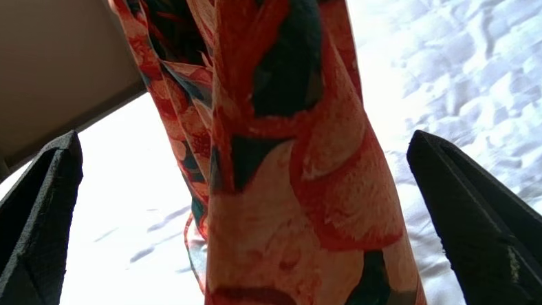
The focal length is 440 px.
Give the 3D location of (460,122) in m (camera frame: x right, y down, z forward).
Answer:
(0.296, -0.046, 0.742)

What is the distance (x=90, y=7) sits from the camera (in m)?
1.503

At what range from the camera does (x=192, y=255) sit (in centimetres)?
67.8

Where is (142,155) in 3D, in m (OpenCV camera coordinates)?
(-0.244, 0.005, 0.808)

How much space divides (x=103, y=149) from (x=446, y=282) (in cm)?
62.7

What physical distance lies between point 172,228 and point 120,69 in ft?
3.867

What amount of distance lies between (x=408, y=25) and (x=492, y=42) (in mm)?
147

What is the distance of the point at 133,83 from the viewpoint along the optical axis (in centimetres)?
177.6

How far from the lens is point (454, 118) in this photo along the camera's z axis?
0.748m

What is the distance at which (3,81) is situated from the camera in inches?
55.70

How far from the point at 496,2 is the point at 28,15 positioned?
4.339 feet

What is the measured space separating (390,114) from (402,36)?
18.9cm

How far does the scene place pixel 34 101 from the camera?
152.9 cm

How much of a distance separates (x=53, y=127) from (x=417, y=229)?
1463 millimetres

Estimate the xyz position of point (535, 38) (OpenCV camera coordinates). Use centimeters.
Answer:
(44.9, -19.4, 81.8)

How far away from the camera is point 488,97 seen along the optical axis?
76.3 cm

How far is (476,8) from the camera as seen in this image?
0.880m

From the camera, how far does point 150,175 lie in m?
0.778
